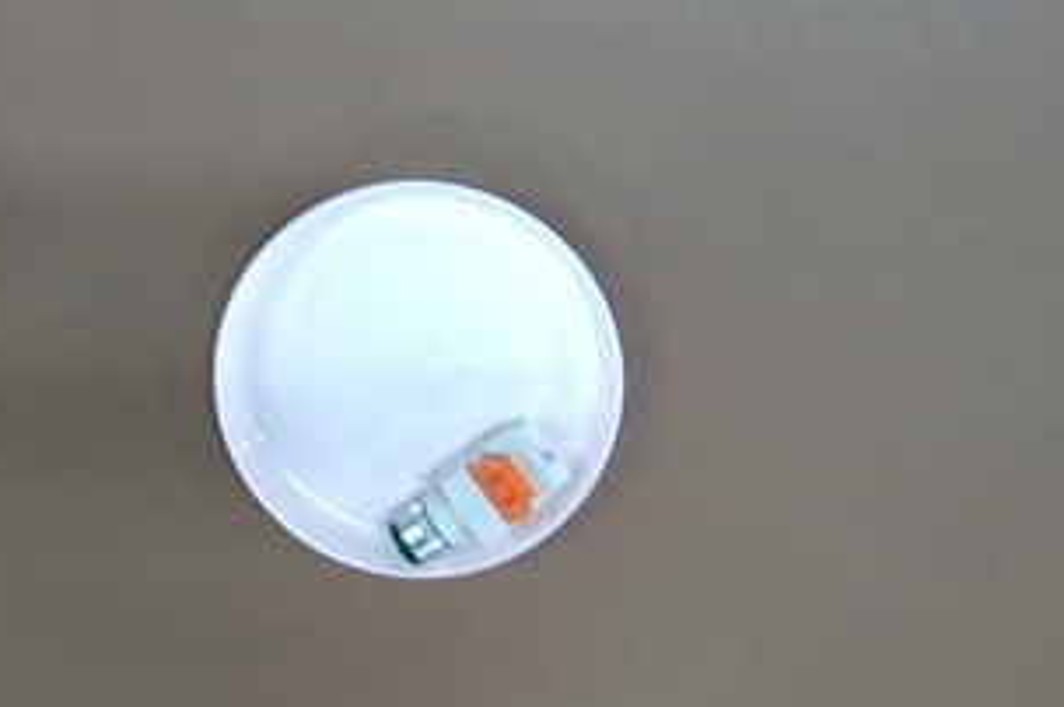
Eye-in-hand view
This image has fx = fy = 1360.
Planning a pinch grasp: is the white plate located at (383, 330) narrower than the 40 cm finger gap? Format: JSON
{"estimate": true}
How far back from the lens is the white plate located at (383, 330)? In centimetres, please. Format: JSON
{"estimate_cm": 61.8}
